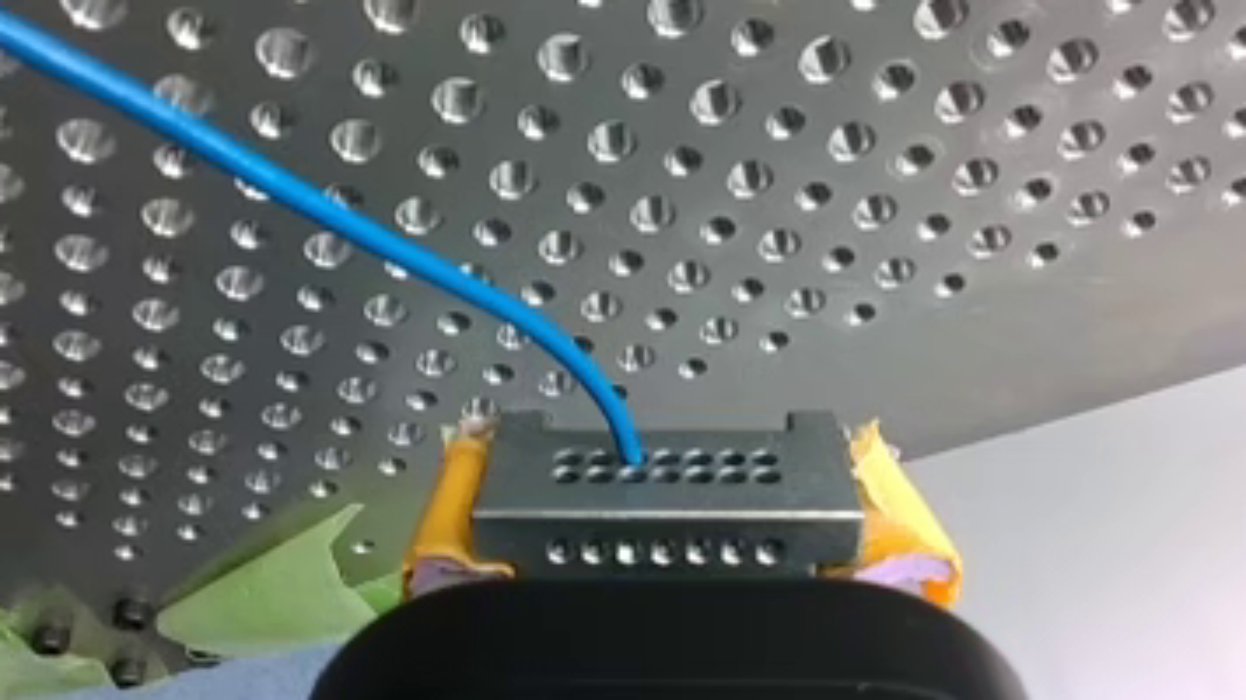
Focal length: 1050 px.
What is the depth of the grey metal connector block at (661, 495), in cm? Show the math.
True span ~ 4.0 cm
Edges: (481, 495), (855, 495)
Span in the image = 855 - 481 = 374 px
Distance from the camera = focal length * true span / span in the image = 1050 * 4.0 / 374 = 11.2 cm
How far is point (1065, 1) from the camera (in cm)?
17.9
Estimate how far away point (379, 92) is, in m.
0.180
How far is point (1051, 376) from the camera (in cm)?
26.3
